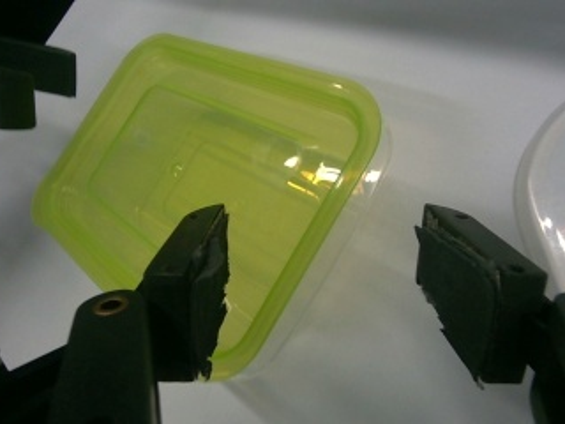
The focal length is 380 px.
Camera-to-surface at <85, 295> range (centimetres)? Use a full sentence.
=> In camera coordinates, the surface at <85, 295> has a depth of 22.5 cm.
Camera-to-surface at <75, 71> range (centimetres)? Use a full sentence.
=> In camera coordinates, the surface at <75, 71> has a depth of 21.0 cm.
Camera-to-surface at <142, 234> range (centimetres)? Use a full sentence.
=> In camera coordinates, the surface at <142, 234> has a depth of 21.8 cm.
